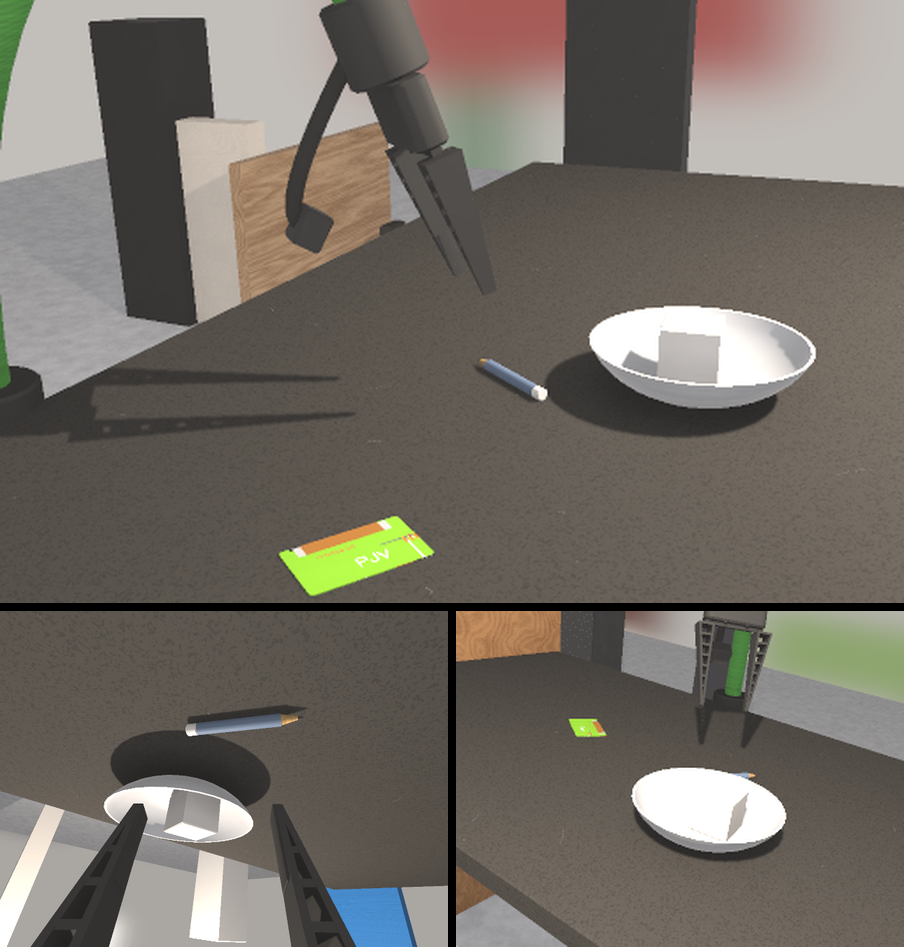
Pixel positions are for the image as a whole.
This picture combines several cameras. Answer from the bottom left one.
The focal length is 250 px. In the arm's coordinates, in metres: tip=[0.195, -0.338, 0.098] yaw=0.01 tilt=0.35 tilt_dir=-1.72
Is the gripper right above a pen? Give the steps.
Pen: pixel (240, 724)
Where the gripper would land: (222, 681)
Gap right in the picture ≈ 0.016 m
Gap up in the picture ≈ -0.035 m
Picture right, in the arm's axes = (cos(yaw), sin(yaw)) = (cos(0.01), sin(0.01)) = (1.000, 0.010)
Picture up, in the arm's axes = (-sin(yaw), cos(yaw)) = (-0.010, 1.000)
Move = gap right × picture right + gap up × picture up = 0.016 × (1.000, 0.010) + (-0.035) × (-0.010, 1.000) = (0.016, -0.035) m
New position = tip + move = (0.195, -0.338) + (0.016, -0.035) = (0.211, -0.373) m
Distance to move = √(0.016² + (-0.035)²) = 0.038 m
Lined up (within 0.02 m)? 0.038 ≥ 0.02, so no
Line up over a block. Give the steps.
Block: pixel (192, 815)
Where the gripper would land: (222, 681)
Gap right in the picture ≈ -0.035 m
Gap up in the picture ≈ -0.162 m
Picture right, in the arm's axes = (cos(yaw), sin(yaw)) = (cos(0.01), sin(0.01)) = (1.000, 0.010)
Picture up, in the arm's axes = (-sin(yaw), cos(yaw)) = (-0.010, 1.000)
Move = gap right × picture right + gap up × picture up = -0.035 × (1.000, 0.010) + (-0.162) × (-0.010, 1.000) = (-0.033, -0.162) m
New position = tip + move = (0.195, -0.338) + (-0.033, -0.162) = (0.162, -0.500) m
Distance to move = √((-0.033)² + (-0.162)²) = 0.165 m
Lined up before the move (within 0.02 m)? 0.165 ≥ 0.02, so no
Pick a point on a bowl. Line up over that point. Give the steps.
Bowl: pixel (161, 797)
Where the gripper would land: (222, 681)
Gap right in the picture ≈ -0.091 m
Gap up in the picture ≈ -0.200 m
Picture right, in the arm's axes = (cos(yaw), sin(yaw)) = (cos(0.01), sin(0.01)) = (1.000, 0.010)
Picture up, in the arm's axes = (-sin(yaw), cos(yaw)) = (-0.010, 1.000)
Move = gap right × picture right + gap up × picture up = -0.091 × (1.000, 0.010) + (-0.200) × (-0.010, 1.000) = (-0.089, -0.201) m
New position = tip + move = (0.195, -0.338) + (-0.089, -0.201) = (0.106, -0.539) m
Distance to move = √((-0.089)² + (-0.201)²) = 0.220 m
Lined up before the move (within 0.02 m)? 0.220 ≥ 0.02, so no
